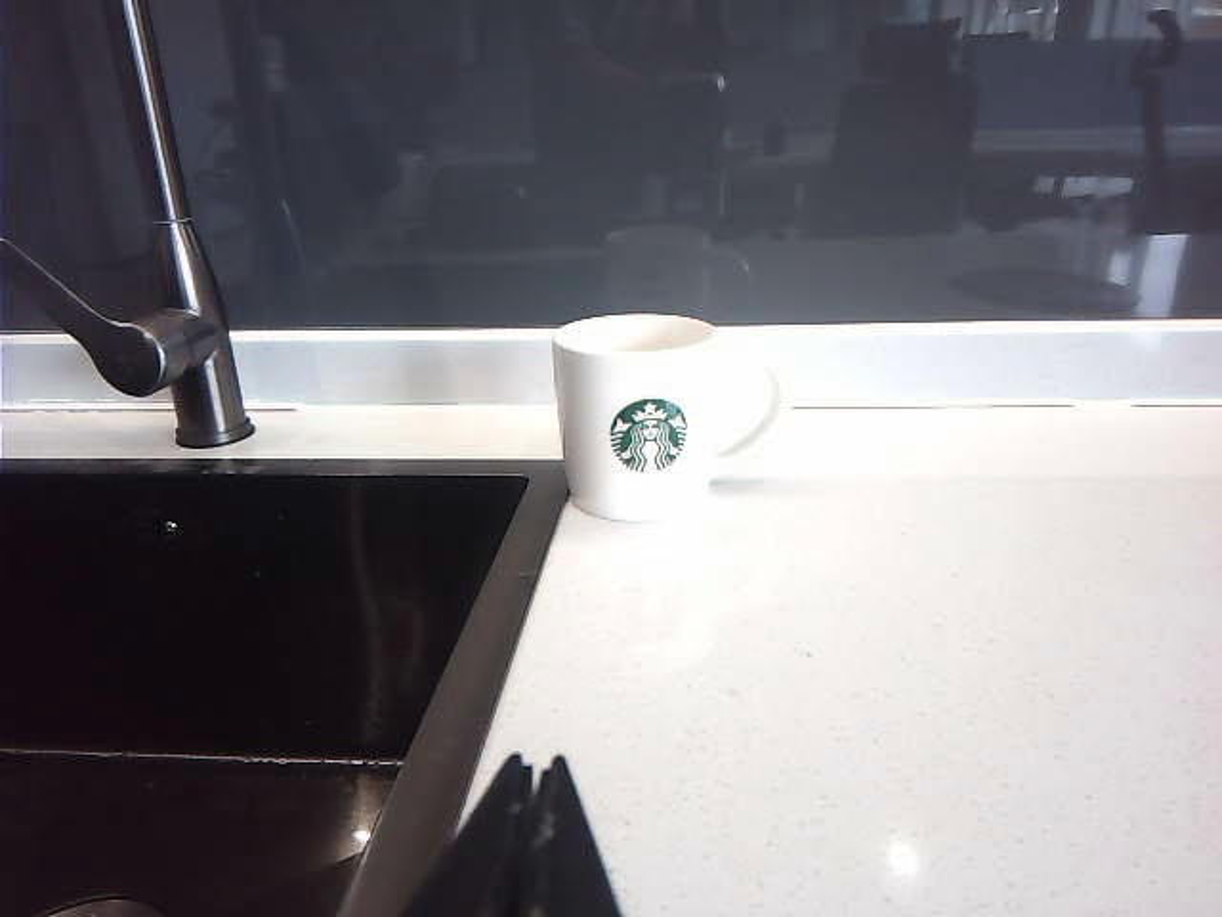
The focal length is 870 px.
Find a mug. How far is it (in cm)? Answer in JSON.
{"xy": [642, 381], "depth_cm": 41.5}
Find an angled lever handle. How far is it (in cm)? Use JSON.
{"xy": [142, 354], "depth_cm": 49.4}
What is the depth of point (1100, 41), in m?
0.531
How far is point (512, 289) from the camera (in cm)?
61.5
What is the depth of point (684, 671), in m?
0.327
